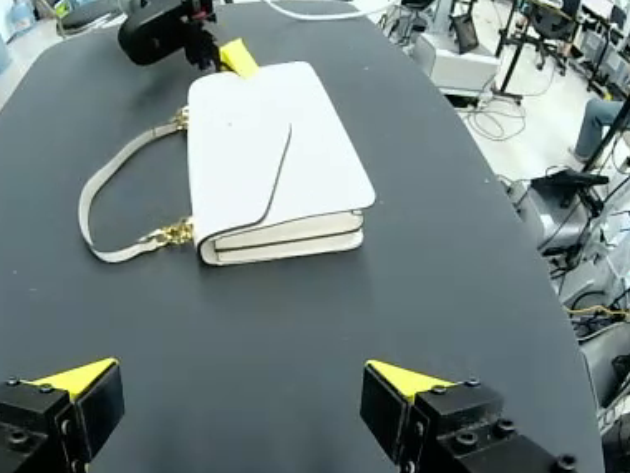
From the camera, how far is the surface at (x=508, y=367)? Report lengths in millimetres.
248 millimetres
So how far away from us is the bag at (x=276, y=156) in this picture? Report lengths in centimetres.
27 centimetres
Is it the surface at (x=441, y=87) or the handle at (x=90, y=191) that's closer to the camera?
The handle at (x=90, y=191)
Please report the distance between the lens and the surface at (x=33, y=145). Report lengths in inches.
13 inches
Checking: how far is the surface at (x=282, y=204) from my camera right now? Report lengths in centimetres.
24 centimetres
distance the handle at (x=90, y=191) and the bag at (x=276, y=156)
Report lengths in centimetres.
20 centimetres
